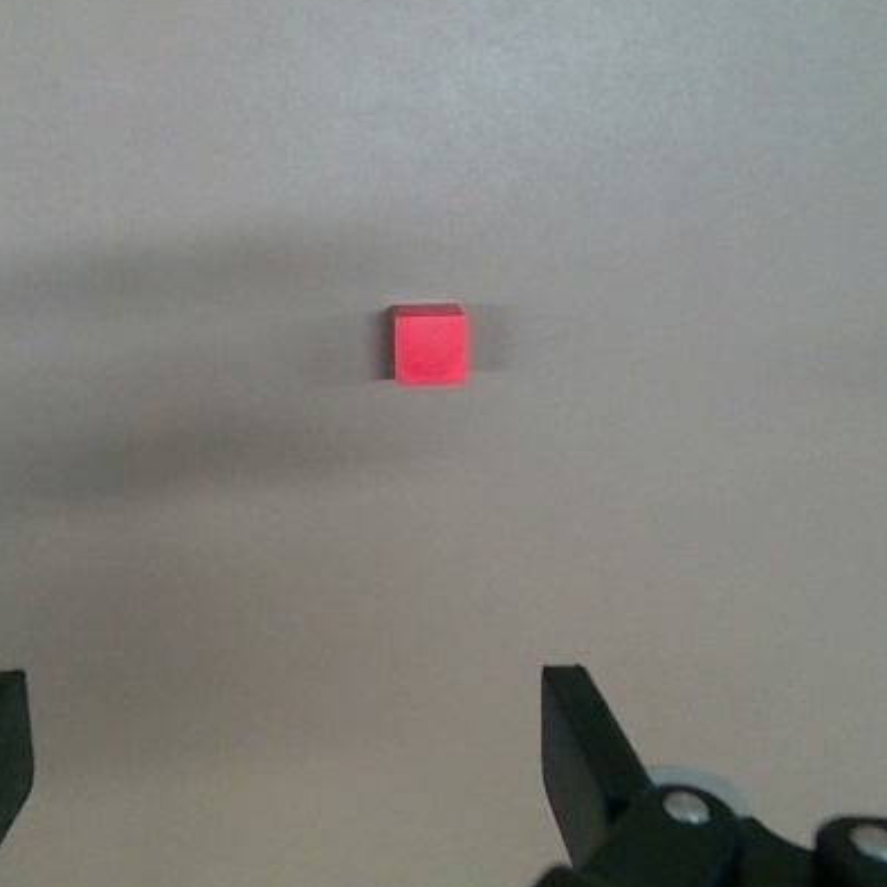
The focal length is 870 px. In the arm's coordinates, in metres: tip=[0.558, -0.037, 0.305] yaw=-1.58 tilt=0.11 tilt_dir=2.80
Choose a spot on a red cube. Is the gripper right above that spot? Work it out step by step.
Red cube: pixel (430, 346)
Where the gripper would land: (339, 346)
Error right in the picture ~ 0.046 m
Error up in the picture ~ 0.007 m
Picture right, in the arm's axes = (cos(yaw), sin(yaw)) = (cos(-1.58), sin(-1.58)) = (-0.009, -1.000)
Picture up, in the arm's axes = (-sin(yaw), cos(yaw)) = (1.000, -0.009)
Move = error right * picture right + error up * picture up = 0.046 * (-0.009, -1.000) + 0.007 * (1.000, -0.009) = (0.007, -0.046) m
New position = tip + move = (0.558, -0.037) + (0.007, -0.046) = (0.565, -0.083) m
Length of the move = sqrt(0.007**2 + (-0.046)**2) = 0.047 m
Lined up (within 0.02 m)? 0.047 >= 0.02, so no
